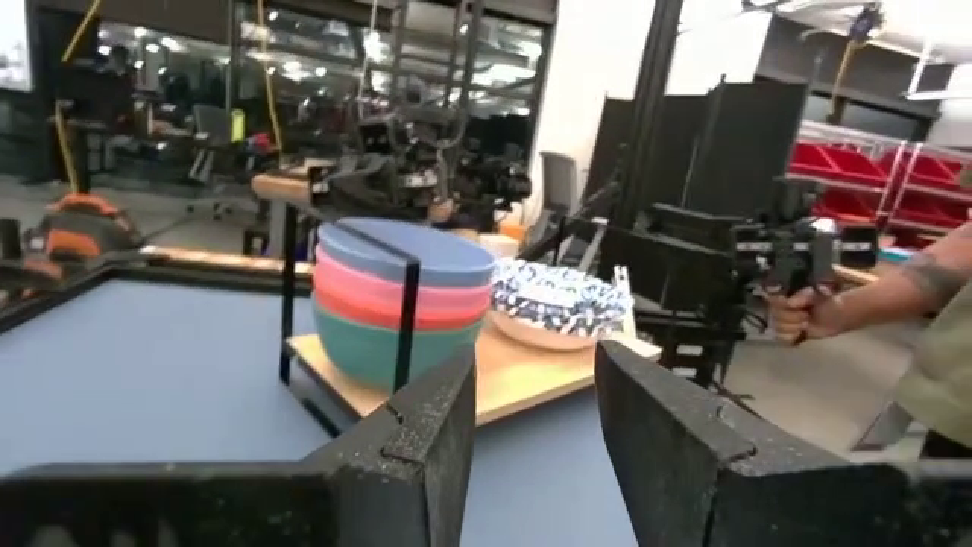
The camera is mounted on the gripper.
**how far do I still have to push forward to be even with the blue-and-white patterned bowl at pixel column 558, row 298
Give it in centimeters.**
roughly 39.9 centimeters

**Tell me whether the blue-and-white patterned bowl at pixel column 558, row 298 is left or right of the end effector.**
right

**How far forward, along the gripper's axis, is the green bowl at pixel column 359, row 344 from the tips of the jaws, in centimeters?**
roughly 23.3 centimeters

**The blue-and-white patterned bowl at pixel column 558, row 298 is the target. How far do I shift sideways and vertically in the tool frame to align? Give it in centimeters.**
right by 6.2 centimeters / down by 14.8 centimeters

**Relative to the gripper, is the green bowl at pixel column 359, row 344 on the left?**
yes

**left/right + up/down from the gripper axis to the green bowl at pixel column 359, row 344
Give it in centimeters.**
left by 10.9 centimeters / down by 11.7 centimeters

